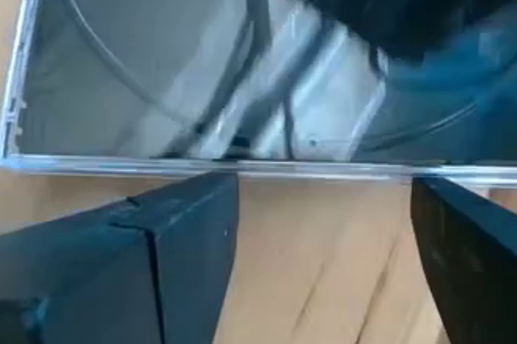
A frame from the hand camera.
gripper approach distance the case at <307, 7>: 28 millimetres
Up or down in image to aim the jaws at the case at <307, 7>: Up
TCP lateral offset to the case at <307, 7>: Left 5 millimetres
